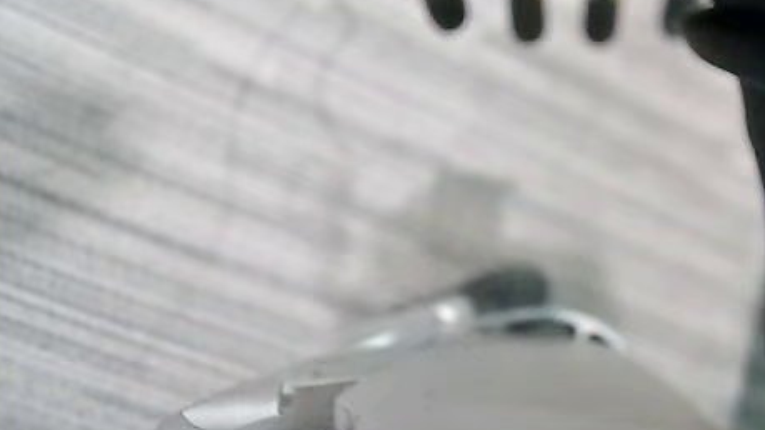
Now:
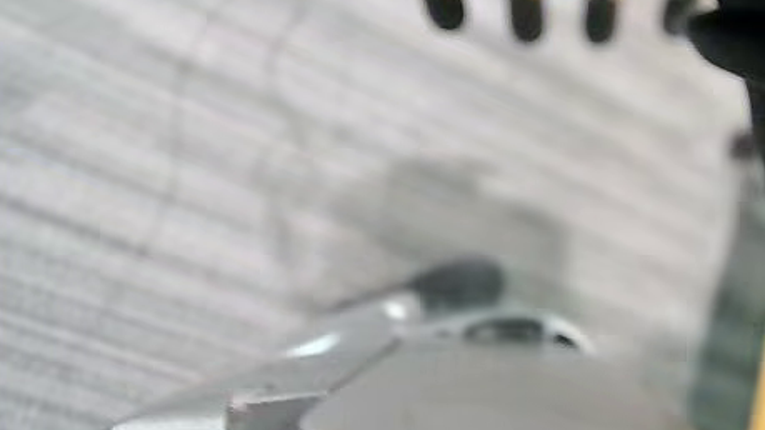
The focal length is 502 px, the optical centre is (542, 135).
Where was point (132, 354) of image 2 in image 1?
[201, 354]
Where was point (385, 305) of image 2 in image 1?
[433, 310]
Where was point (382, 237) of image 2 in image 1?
[429, 244]
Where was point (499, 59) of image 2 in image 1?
[537, 70]
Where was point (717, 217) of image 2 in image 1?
[759, 223]
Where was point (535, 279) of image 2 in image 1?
[579, 286]
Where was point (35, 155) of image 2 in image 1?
[115, 170]
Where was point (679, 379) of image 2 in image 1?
[724, 387]
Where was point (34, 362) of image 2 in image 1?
[112, 362]
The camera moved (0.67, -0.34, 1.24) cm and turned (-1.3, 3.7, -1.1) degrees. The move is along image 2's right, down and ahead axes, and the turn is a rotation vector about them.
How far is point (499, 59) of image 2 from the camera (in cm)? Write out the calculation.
In image 1: (537, 70)
Lens distortion: small
With the camera's turn undone = (537, 70) rotated by (1.3, -3.7, 1.1) degrees = (506, 58)
Shift in x = 506 - 499 = 7 px, too small to triangulate
Depth by eye: about 59.4 cm
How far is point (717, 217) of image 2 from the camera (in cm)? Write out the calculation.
In image 1: (759, 223)
Lens distortion: small
With the camera's turn undone = (759, 223) rotated by (1.3, -3.7, 1.1) degrees = (719, 213)
Shift in y = 213 - 217 = -4 px, too small to triangulate
Depth by eye: about 66.8 cm
